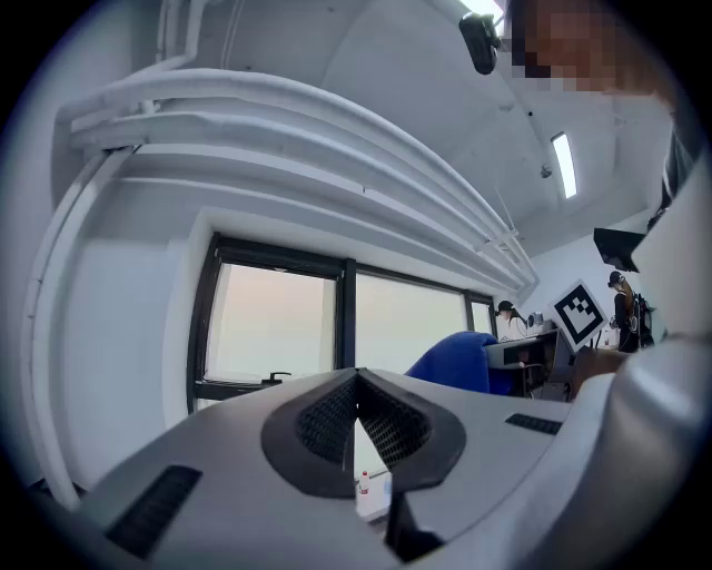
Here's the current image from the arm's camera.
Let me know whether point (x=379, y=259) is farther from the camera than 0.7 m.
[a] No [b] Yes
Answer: b
